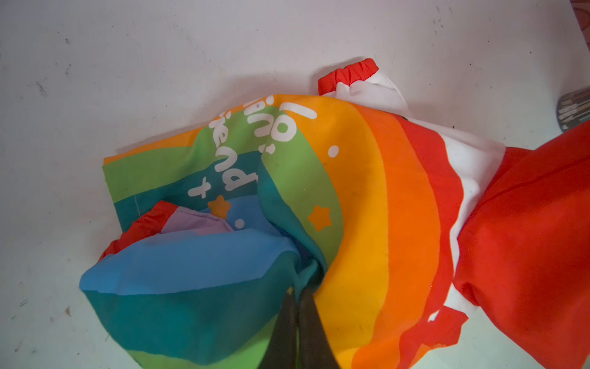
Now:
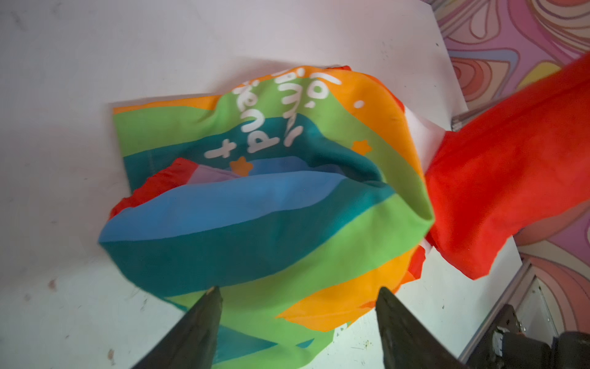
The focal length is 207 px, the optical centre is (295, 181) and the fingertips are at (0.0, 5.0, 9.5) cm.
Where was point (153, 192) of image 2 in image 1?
[131, 240]
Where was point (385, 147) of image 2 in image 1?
[339, 227]
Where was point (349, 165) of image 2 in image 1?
[298, 241]
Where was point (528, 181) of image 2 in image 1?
out of view
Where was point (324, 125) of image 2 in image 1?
[281, 179]
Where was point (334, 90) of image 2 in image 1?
[305, 127]
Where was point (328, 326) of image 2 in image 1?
out of view
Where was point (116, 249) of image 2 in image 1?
[91, 299]
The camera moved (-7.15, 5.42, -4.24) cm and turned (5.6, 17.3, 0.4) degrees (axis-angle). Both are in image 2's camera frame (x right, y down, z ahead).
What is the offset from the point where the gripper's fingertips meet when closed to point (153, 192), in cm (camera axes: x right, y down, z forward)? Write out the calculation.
Match in image 1: (131, 240)
Lens distortion: small
Corrected for the turn = (131, 240) rotated by (-5.6, -17.3, -0.4) degrees = (-20, 294)
Disparity in x = -20 - 153 = -173 px
Pixels from centre = -20 - 295 = -315 px
Depth = (focal length * move right - pixels from centre * move ahead) / disparity = (207 * (-7.15) - (-315) * (-4.24)) / (-173) = (-1480.05 - 1335.6) / (-173) = -2815.65 / (-173) = 16.3 cm
Right of the camera = (x - centre x) * depth / focal length = (153 - 295) * 16.3 / 207 = -11.2 cm
Down from the camera = (y - centre y) * depth / focal length = (192 - 181) * 16.3 / 207 = 0.9 cm
From the fingertips = (right, down, depth) - fingertips = (-11.2, 0.9, 16.3) - (0.0, 5.0, 9.5) = (-11.2, -4.1, 6.8) cm
If I closed now, would that point be between the fingertips? no
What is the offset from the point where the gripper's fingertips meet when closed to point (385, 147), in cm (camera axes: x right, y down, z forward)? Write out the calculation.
Match in image 1: (339, 227)
Lens distortion: small
Corrected for the turn = (339, 227) rotated by (-5.6, -17.3, -0.4) degrees = (276, 248)
Disparity in x = 276 - 385 = -109 px
Pixels from centre = 276 - 295 = -19 px
Depth = (focal length * move right - pixels from centre * move ahead) / disparity = (207 * (-7.15) - (-19) * (-4.24)) / (-109) = (-1480.05 - 80.56) / (-109) = -1560.61 / (-109) = 14.3 cm
Right of the camera = (x - centre x) * depth / focal length = (385 - 295) * 14.3 / 207 = 6.2 cm
Down from the camera = (y - centre y) * depth / focal length = (147 - 181) * 14.3 / 207 = -2.3 cm
From the fingertips = (right, down, depth) - fingertips = (6.2, -2.3, 14.3) - (0.0, 5.0, 9.5) = (6.2, -7.3, 4.8) cm
If I closed now, would that point be between the fingertips? no
